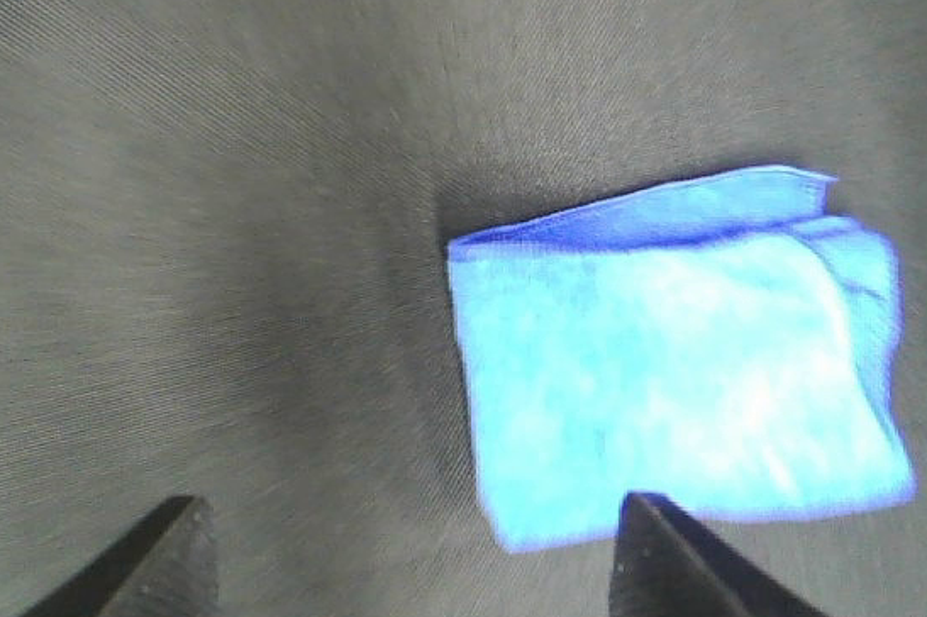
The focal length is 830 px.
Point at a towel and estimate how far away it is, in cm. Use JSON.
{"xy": [685, 341], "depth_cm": 30.7}
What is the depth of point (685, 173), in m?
0.353
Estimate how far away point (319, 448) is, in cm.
33.7
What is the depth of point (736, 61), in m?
0.353
